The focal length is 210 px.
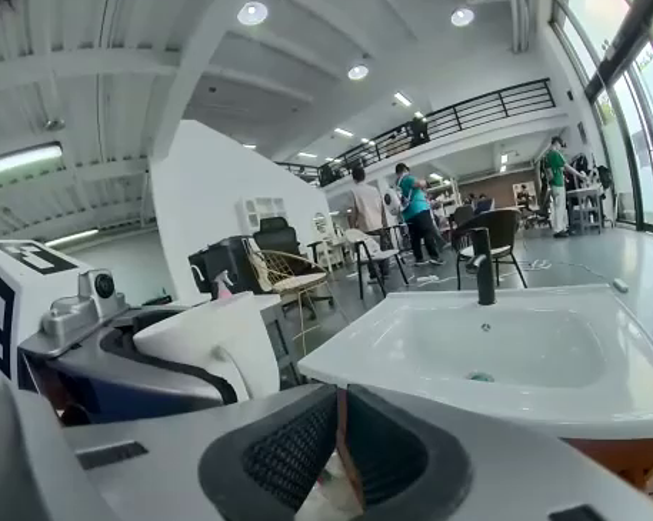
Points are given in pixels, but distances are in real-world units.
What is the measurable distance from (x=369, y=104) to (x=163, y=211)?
6602 millimetres

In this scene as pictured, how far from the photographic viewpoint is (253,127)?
704.7 centimetres

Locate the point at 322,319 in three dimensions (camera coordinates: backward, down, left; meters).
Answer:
(-2.015, 0.557, 0.045)

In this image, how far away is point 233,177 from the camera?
3.939m

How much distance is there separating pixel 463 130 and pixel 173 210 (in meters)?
6.195

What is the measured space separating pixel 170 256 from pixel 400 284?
2.874 m

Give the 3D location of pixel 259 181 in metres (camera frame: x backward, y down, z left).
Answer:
(-4.373, -1.645, 1.405)

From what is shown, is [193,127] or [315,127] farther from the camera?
[315,127]

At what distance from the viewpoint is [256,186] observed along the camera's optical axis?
4307mm

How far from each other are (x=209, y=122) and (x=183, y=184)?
4428mm

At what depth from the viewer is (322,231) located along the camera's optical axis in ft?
18.212

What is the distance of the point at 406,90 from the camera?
17.807ft

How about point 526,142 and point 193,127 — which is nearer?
point 193,127

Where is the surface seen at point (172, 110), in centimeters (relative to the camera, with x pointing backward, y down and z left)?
(-168.3, -148.2, 151.9)

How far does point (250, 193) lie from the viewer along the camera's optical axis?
4174 mm

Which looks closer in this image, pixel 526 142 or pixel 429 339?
pixel 429 339

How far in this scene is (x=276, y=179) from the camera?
4726mm

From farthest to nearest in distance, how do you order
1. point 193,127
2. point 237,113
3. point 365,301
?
point 237,113
point 193,127
point 365,301

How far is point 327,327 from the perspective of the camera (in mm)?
1767

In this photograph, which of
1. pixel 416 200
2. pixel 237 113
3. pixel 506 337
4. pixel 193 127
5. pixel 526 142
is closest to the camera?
pixel 506 337

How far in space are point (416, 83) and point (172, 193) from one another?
6871 mm

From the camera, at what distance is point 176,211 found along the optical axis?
2566mm

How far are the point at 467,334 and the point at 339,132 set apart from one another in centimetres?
895.9
